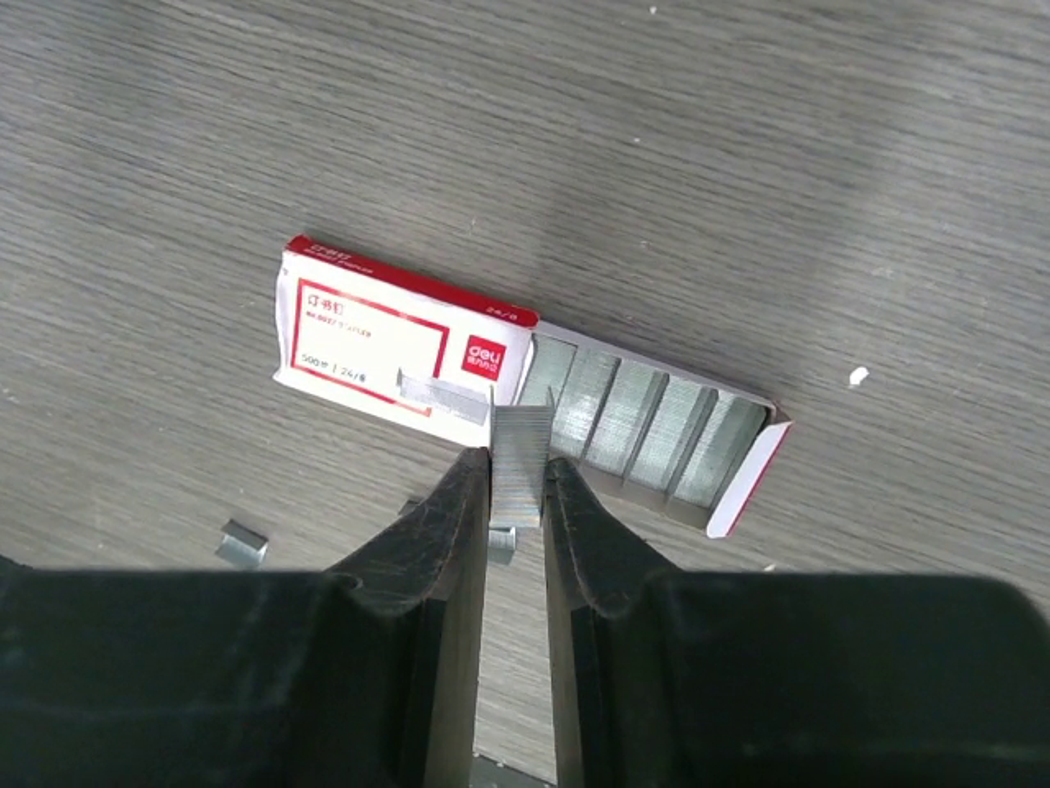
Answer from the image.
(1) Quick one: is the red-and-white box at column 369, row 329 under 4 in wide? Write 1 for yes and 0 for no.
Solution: 1
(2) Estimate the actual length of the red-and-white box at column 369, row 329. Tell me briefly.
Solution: My estimate is 2.7 in.
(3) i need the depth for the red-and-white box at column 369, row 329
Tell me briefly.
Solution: Close to 6.6 in.
